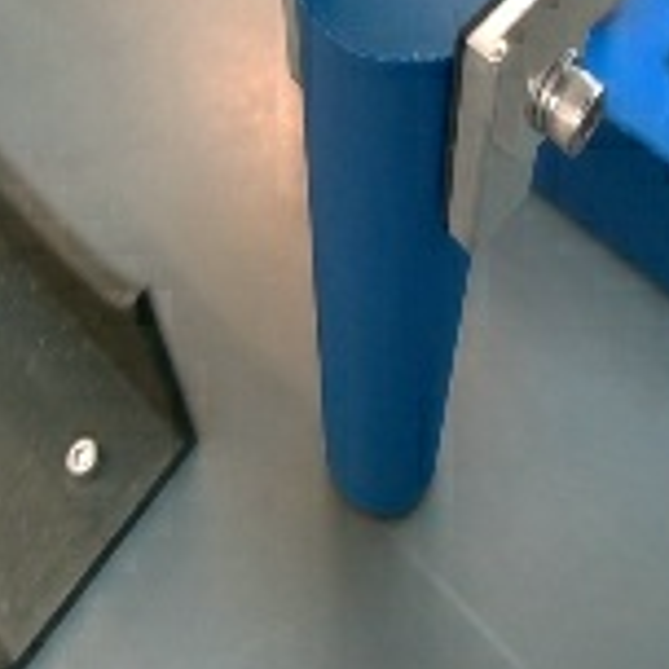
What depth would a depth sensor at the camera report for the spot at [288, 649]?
The distance between the lens and the spot at [288, 649] is 23 centimeters.
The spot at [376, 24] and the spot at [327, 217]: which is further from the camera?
Between the spot at [376, 24] and the spot at [327, 217], the more distant from the lens is the spot at [327, 217].
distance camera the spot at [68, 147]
The spot at [68, 147] is at a depth of 31 centimeters.
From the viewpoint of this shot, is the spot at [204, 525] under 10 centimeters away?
no
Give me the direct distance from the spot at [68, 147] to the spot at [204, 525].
The vector from the spot at [68, 147] to the spot at [204, 525] has a length of 15 centimeters.
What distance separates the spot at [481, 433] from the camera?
The spot at [481, 433] appears at a camera distance of 25 centimeters.
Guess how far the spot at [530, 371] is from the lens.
From the look of it, the spot at [530, 371] is 26 centimeters from the camera.
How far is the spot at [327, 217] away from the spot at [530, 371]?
The 3D distance between the spot at [327, 217] and the spot at [530, 371] comes to 15 centimeters.
